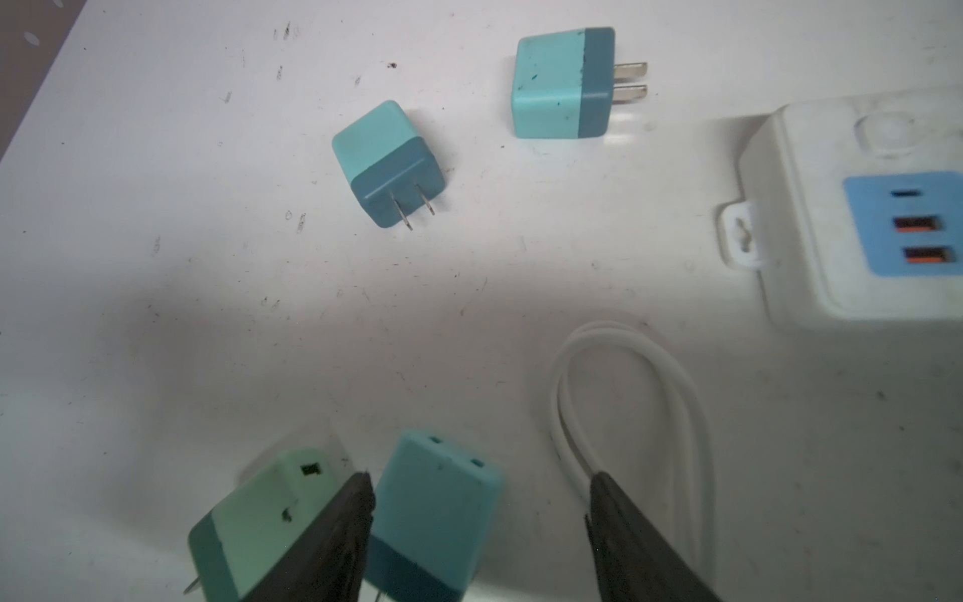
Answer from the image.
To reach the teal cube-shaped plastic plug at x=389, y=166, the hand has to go left.
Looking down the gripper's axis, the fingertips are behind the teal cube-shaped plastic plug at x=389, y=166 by 4 inches.
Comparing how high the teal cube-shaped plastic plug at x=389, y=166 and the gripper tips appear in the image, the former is higher.
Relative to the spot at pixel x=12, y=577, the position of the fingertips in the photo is higher.
